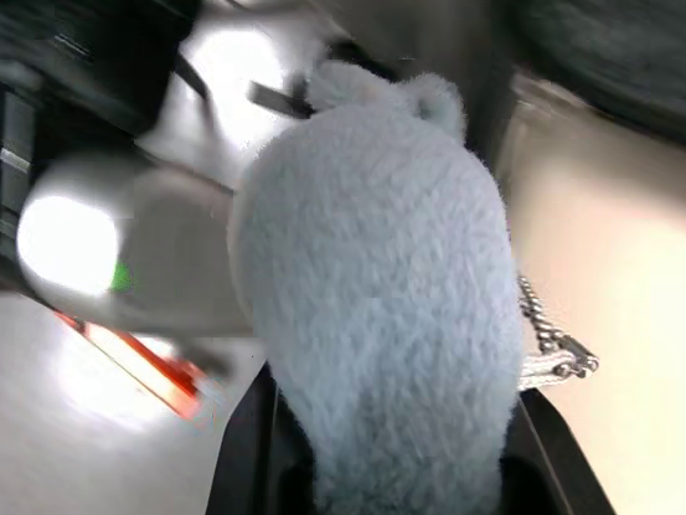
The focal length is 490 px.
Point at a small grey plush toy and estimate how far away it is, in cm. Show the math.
Pixel: (375, 277)
Endpoints: (264, 341), (517, 294)
Size in the image = √((517 − 264)² + (341 − 294)²) = 257 px
Real size ≈ 3.4 cm
Distance = focal length × real size / size in the image = 490 × 3.4 / 257 = 6.5 cm
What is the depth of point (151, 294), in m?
0.224
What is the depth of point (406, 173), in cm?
6.2
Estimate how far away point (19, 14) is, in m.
0.182
